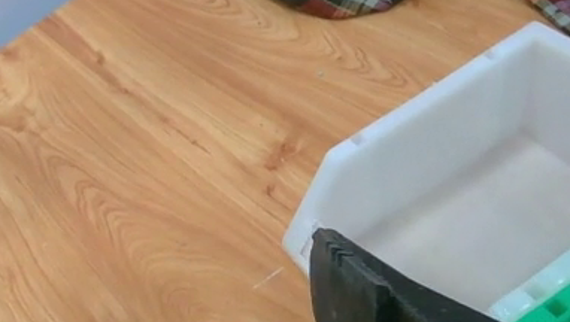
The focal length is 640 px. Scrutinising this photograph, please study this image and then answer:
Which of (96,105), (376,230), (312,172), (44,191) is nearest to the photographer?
(376,230)

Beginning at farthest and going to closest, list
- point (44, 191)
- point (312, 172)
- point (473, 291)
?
1. point (44, 191)
2. point (312, 172)
3. point (473, 291)

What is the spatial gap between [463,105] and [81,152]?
28.0cm

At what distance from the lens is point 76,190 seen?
1.517ft

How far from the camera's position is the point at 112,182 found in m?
0.46

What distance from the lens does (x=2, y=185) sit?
18.85 inches

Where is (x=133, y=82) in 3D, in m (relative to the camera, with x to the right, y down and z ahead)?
(-0.128, -0.066, 0.530)

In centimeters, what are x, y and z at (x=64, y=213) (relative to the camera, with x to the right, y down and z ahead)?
(-16.0, 3.9, 45.0)

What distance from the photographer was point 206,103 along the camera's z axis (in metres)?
0.50

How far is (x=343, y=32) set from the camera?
523 millimetres

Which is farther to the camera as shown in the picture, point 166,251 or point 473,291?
point 166,251

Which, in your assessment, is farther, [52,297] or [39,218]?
[39,218]

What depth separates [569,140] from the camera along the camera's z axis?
39.7 cm

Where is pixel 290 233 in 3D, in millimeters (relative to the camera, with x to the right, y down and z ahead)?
(2, 40, 364)

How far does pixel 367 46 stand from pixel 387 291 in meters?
0.42

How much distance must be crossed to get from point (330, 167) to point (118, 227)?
6.71 inches

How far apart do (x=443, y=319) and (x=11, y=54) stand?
0.58m

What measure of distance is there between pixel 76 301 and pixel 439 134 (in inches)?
9.59

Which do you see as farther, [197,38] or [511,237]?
[197,38]

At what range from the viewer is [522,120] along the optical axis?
419mm

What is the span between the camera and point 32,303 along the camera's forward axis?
40.5cm

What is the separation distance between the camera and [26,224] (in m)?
0.45

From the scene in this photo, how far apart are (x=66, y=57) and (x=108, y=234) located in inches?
8.57
